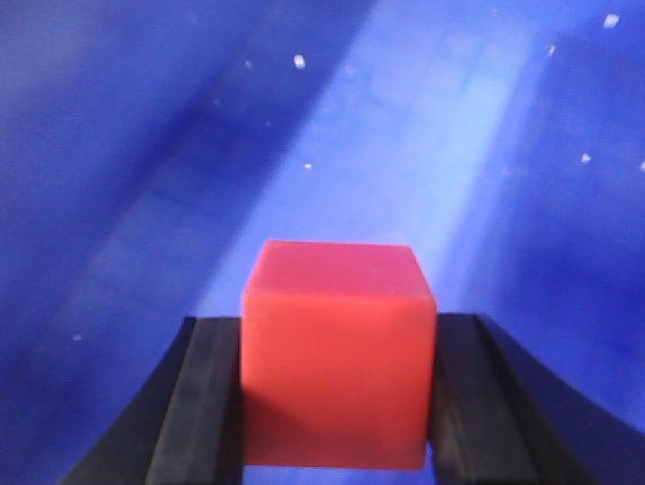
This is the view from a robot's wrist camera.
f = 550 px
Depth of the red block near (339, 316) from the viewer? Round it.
9 centimetres.

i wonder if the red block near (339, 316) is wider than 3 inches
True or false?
False.

